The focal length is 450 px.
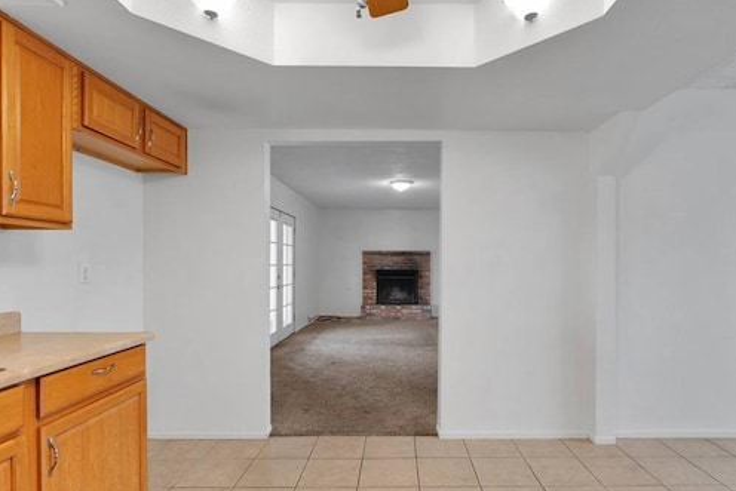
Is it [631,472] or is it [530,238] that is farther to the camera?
[530,238]

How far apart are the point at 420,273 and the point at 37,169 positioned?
7785 mm

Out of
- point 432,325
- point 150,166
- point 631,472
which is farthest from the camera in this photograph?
point 432,325

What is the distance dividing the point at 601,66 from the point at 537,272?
1.47m

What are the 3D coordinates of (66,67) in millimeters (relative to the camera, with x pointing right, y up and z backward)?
(-1300, 765, -2107)

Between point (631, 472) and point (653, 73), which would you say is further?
point (631, 472)

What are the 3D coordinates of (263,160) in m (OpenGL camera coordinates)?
(-0.71, 0.58, -3.23)

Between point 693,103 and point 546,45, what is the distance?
1.86 meters

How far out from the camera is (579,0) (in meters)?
1.64

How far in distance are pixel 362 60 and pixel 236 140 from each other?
141cm

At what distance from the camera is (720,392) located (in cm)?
295

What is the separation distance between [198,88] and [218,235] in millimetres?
1068

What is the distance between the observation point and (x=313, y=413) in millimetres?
3611

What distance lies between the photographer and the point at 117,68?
2263mm

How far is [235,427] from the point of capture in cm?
317

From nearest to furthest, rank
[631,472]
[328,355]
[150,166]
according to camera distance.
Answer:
1. [631,472]
2. [150,166]
3. [328,355]

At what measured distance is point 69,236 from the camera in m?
2.63

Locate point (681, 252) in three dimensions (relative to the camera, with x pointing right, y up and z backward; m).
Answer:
(2.20, -0.05, -3.00)

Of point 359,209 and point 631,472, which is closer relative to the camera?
point 631,472

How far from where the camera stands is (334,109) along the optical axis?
109 inches

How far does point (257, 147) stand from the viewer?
3.23m

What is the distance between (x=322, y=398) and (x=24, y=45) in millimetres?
3140

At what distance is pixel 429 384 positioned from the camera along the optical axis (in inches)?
172
